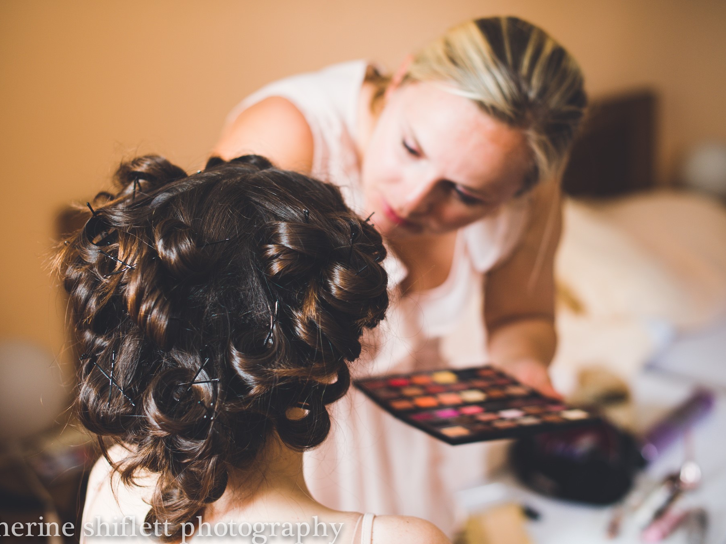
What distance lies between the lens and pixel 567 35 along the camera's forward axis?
6.77 feet

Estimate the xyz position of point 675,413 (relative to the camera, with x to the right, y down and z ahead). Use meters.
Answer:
(0.77, 0.35, 1.47)

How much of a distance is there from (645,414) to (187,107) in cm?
133

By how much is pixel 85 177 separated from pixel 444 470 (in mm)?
903

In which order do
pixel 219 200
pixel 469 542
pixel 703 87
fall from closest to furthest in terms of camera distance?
pixel 219 200 → pixel 469 542 → pixel 703 87

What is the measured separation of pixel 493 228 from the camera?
3.38 feet

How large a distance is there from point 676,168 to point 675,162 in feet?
0.20

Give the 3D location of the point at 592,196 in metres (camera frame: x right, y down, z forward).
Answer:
(0.91, -0.30, 2.34)

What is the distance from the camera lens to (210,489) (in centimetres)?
49

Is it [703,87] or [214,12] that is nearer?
[214,12]

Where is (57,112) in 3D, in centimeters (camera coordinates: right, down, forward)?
(-56, -29, 106)

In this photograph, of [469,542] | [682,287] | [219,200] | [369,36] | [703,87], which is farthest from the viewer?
[703,87]

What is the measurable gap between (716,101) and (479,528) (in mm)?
2529

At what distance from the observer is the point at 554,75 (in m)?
0.74

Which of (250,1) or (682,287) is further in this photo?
(682,287)

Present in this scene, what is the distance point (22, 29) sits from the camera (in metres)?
0.99

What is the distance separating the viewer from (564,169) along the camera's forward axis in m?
0.90

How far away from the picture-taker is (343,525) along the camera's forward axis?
51cm

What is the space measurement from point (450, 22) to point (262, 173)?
129 centimetres

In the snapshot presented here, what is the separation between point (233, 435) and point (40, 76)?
0.86 metres

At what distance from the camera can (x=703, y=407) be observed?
1.47 m

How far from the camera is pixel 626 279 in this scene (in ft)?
5.65

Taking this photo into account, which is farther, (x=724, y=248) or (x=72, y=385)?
(x=724, y=248)
